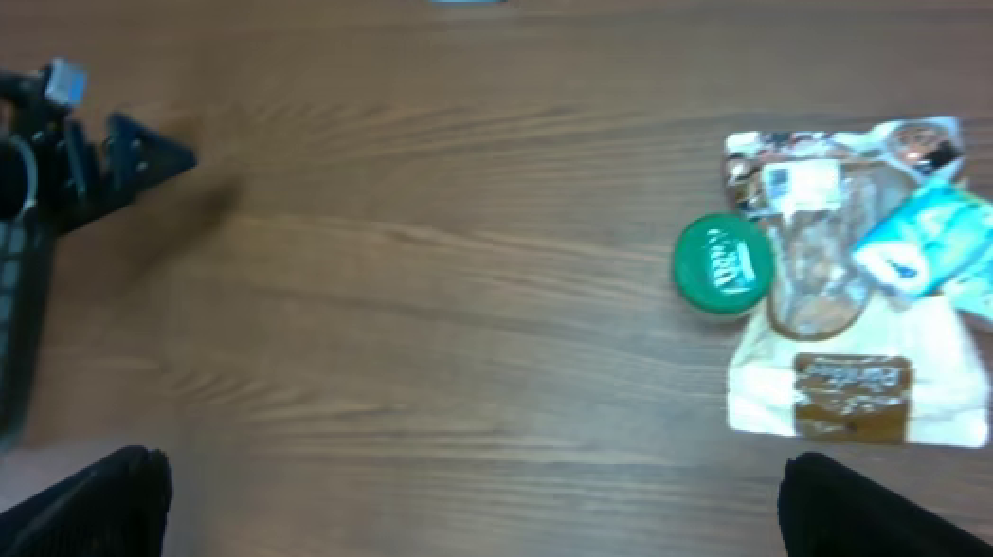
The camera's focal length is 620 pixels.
- Using a camera-centered coordinate system with x right, y up, z backward, where is the green lid, in centimetres?
= (15.4, 0.4, -40.0)
